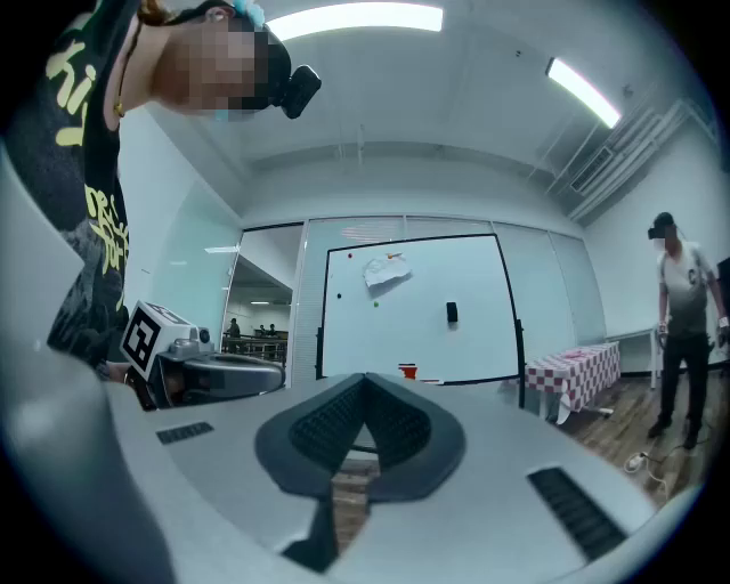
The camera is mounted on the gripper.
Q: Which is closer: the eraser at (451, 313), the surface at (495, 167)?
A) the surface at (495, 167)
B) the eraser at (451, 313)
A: B) the eraser at (451, 313)
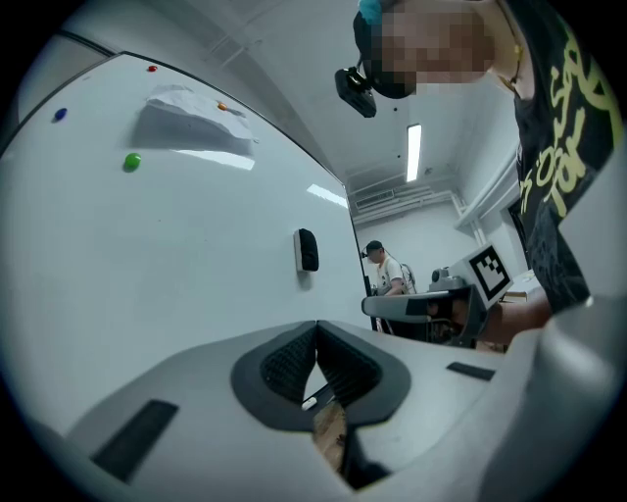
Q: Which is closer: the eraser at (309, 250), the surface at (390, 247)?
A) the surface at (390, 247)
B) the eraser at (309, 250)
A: B) the eraser at (309, 250)
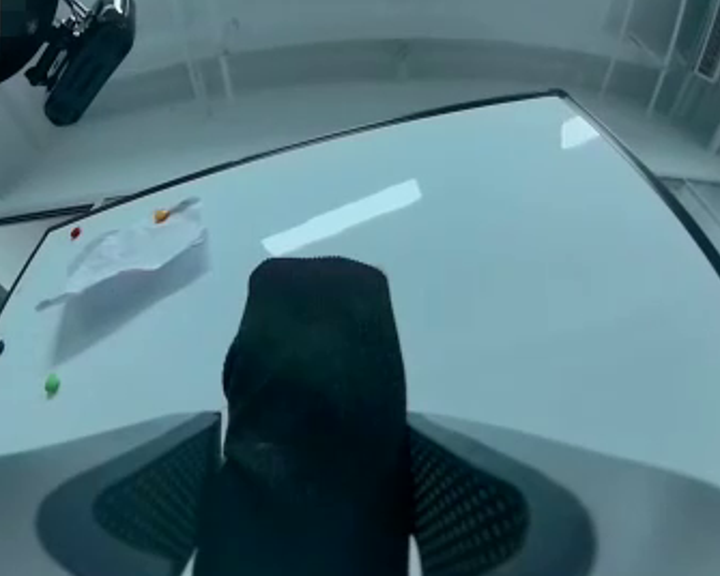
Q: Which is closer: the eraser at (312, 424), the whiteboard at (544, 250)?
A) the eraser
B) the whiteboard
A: A) the eraser
